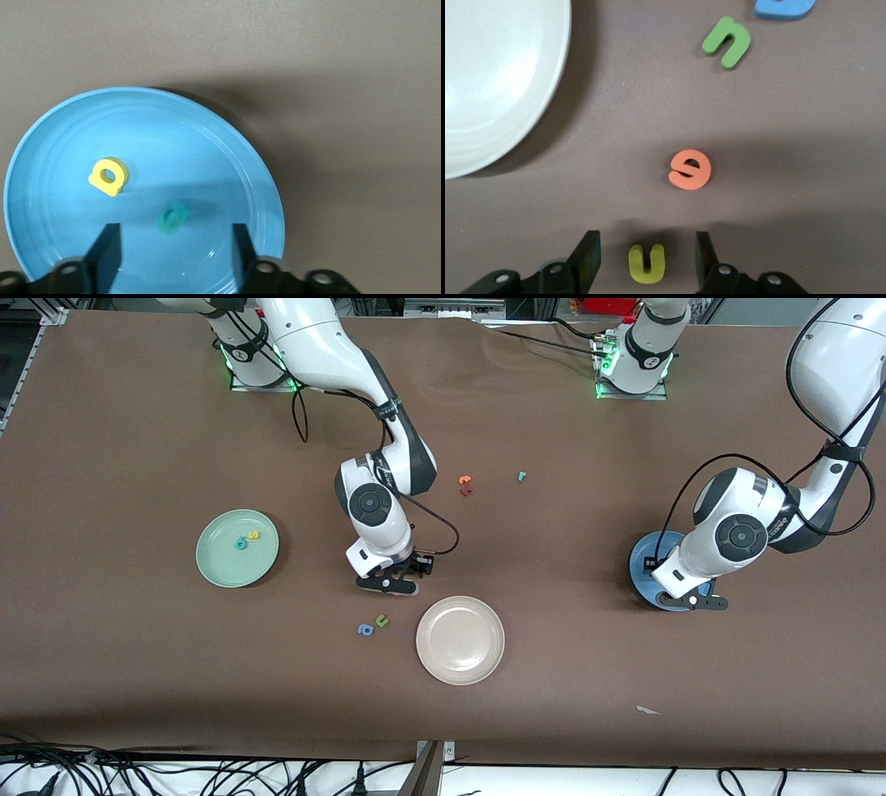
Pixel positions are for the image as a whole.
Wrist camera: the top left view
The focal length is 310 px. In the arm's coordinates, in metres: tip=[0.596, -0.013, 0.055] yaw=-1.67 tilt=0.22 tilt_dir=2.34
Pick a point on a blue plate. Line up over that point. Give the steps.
Blue plate: pixel (57, 150)
Spot straight below the gripper: (191, 191)
Gap right in the picture: about -0.095 m
Gap up in the picture: about 0.028 m
Picture right, in the arm's axes = (cos(yaw), sin(yaw)) = (cos(-1.67), sin(-1.67)) = (-0.099, -0.995)
Picture up, in the arm's axes = (-sin(yaw), cos(yaw)) = (0.995, -0.099)
Move = gap right * picture right + gap up * picture up = -0.095 * (-0.099, -0.995) + 0.028 * (0.995, -0.099) = (0.037, 0.092) m
Goal = tip + move = (0.596, -0.013) + (0.037, 0.092) = (0.633, 0.079) m
Length of the move = sqrt(0.037^2 + 0.092^2) = 0.099 m
Lined up to begin with (within 0.02 m)? 0.099 >= 0.02, so no
